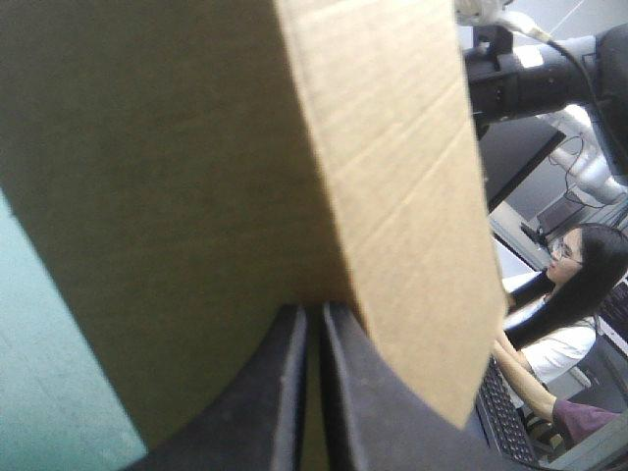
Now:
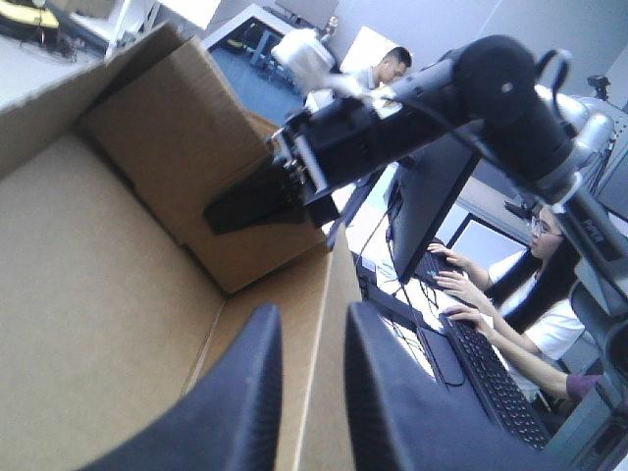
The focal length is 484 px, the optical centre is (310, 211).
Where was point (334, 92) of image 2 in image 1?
[487, 34]
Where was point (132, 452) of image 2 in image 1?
on the gripper
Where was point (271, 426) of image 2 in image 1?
on the gripper
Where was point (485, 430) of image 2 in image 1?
on the gripper
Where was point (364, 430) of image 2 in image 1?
on the gripper
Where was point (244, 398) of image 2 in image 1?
on the gripper
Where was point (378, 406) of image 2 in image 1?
on the gripper
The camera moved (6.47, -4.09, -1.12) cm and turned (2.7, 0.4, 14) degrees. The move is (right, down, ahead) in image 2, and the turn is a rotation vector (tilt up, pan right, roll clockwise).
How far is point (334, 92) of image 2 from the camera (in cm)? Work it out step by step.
In image 1: (487, 34)
Lens distortion: small
With the camera's turn undone = (487, 34) rotated by (-2.7, -0.4, -14) degrees = (436, 23)
Shift in x = 436 - 334 = 102 px
Pixels from centre = 436 - 310 = 126 px
Depth = (focal length × move right - pixels from centre × move ahead) / shift = (484 × 6.47 - 126 × (-1.12)) / 102 = (3131.48 - (-141.12)) / 102 = 3272.6 / 102 = 32.1 cm
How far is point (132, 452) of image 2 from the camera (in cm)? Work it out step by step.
In image 1: it moves with the camera, so can't triangulate
Depth by eye ≈ 6.2 cm
